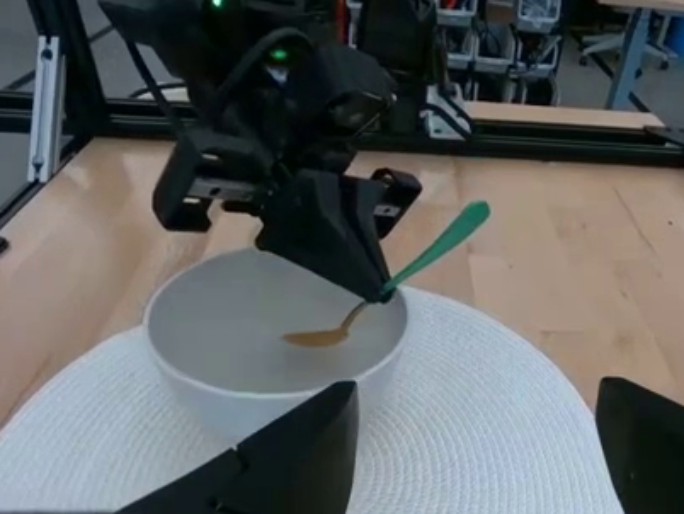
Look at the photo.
Counting only the direction the gripper points, the bowl at <244, 300> is ahead of the jaw tips by 24 cm.
The bowl at <244, 300> is positioned to the gripper's left.
